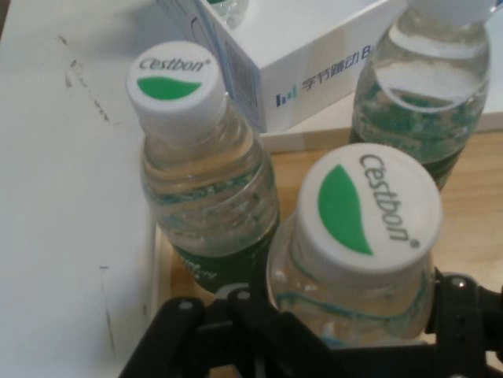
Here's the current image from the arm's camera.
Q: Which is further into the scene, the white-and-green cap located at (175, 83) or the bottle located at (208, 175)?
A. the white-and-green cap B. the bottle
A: B
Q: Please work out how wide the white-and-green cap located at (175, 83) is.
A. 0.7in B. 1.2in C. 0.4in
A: B
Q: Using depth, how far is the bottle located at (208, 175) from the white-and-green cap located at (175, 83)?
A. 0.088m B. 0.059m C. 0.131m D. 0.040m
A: D
